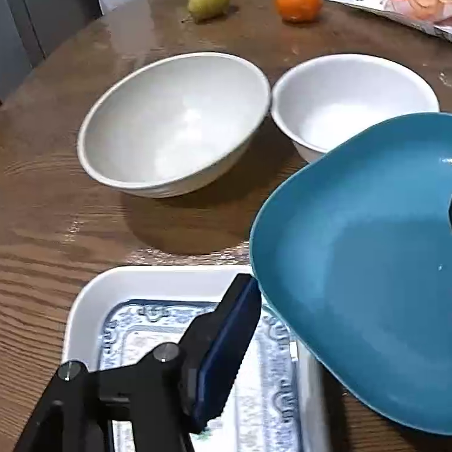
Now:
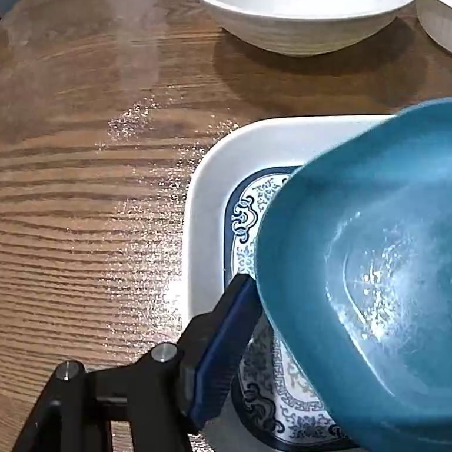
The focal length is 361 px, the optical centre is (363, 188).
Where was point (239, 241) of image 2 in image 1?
[106, 352]
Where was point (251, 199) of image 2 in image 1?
[116, 322]
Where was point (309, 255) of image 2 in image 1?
hidden
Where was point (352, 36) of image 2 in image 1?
[190, 186]
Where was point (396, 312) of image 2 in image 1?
hidden
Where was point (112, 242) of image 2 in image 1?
[44, 336]
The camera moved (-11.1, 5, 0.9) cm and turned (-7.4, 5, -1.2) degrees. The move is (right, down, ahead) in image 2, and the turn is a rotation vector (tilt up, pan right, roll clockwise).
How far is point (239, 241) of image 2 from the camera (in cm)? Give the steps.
Match in image 1: (106, 352)
Lens distortion: too large to triangulate
Estimated depth ~ 13.9 cm
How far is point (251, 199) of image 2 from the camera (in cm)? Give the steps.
Match in image 1: (116, 322)
Lens distortion: too large to triangulate
Estimated depth ~ 14.9 cm
